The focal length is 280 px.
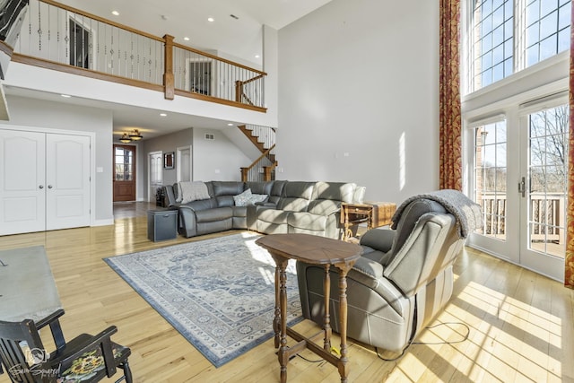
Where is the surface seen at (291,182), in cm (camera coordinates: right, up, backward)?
(10, 19, -594)

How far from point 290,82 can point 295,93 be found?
0.41 metres

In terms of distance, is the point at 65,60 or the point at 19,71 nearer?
the point at 19,71

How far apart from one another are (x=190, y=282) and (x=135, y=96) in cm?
403

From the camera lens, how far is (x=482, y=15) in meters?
4.29

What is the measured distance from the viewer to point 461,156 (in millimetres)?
4348

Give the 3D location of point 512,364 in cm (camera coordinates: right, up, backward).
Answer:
(136, -104, -169)

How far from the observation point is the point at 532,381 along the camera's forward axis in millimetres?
1554

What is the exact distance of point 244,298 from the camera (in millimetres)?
2549

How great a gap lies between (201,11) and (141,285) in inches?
273

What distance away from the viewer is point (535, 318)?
222cm

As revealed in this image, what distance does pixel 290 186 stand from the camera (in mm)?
5930

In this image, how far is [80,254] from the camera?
13.1ft

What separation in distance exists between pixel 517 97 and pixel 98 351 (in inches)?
183

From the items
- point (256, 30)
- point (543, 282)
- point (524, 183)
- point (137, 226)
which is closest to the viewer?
point (543, 282)

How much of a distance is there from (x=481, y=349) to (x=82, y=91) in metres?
6.16

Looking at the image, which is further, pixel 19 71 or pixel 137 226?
pixel 137 226

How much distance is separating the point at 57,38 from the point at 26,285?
5.17 m

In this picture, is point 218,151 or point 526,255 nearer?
point 526,255

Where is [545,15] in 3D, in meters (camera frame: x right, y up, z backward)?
(3.09, 2.10, -3.35)

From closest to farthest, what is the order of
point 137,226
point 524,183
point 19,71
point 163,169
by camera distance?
point 524,183
point 19,71
point 137,226
point 163,169

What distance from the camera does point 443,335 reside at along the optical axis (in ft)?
6.55

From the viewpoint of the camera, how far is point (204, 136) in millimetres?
8641
